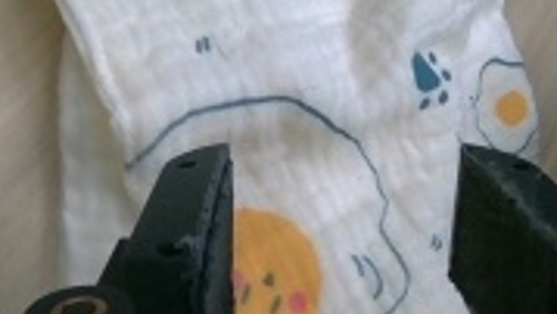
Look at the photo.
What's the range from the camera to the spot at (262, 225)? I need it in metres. 0.153
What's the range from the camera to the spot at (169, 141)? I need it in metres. 0.136
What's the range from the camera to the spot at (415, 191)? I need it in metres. 0.180
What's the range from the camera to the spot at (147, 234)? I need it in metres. 0.080
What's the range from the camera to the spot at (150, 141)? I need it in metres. 0.134
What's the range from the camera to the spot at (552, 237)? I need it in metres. 0.075
